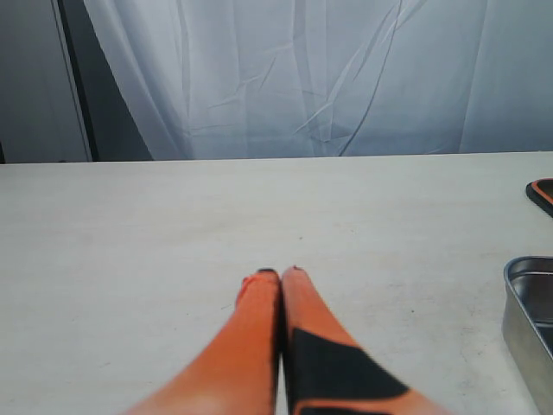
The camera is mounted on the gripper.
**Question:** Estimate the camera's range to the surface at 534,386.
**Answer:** 30.7 cm

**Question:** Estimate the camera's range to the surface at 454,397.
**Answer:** 31.4 cm

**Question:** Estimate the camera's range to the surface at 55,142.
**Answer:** 84.3 cm

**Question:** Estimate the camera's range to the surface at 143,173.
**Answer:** 65.6 cm

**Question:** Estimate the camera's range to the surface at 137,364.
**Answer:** 34.2 cm

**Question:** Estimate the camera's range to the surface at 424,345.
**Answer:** 35.6 cm

